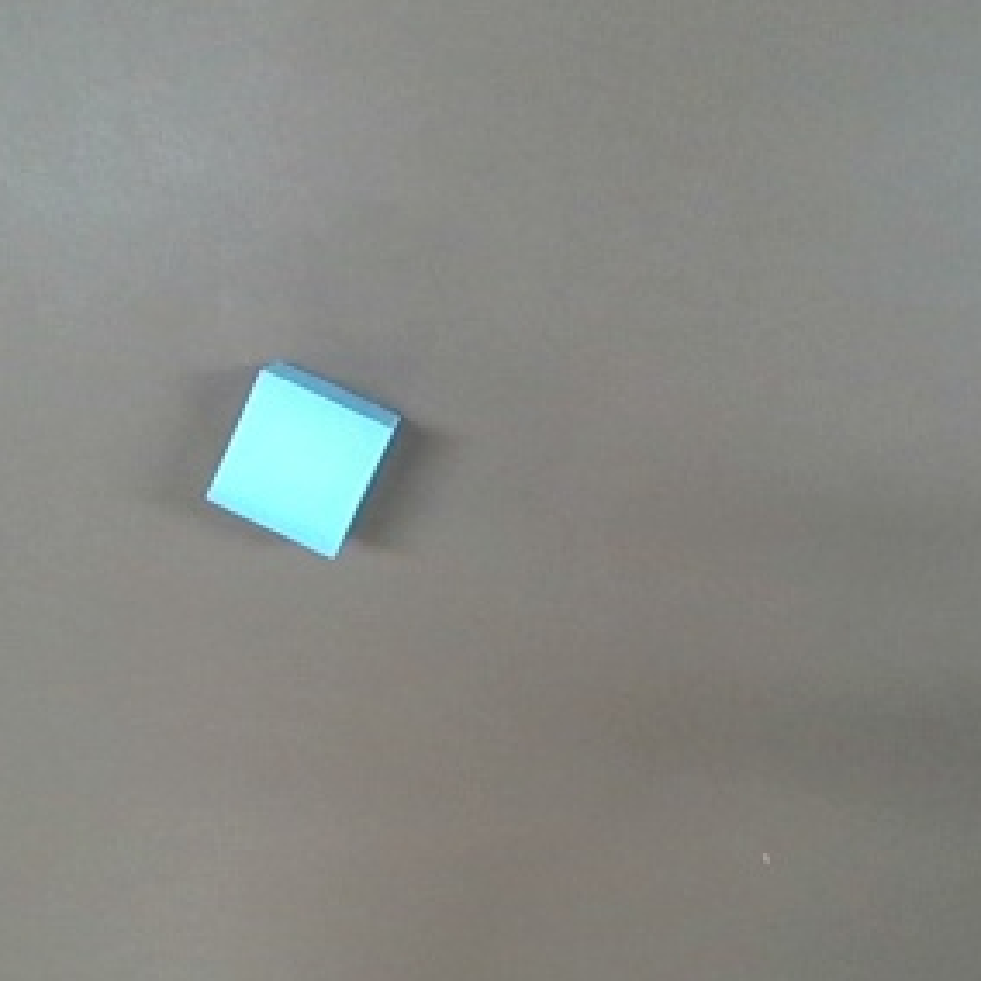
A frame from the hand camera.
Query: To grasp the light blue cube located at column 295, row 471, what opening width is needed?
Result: 59 mm.
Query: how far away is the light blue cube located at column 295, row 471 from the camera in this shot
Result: 560 mm.
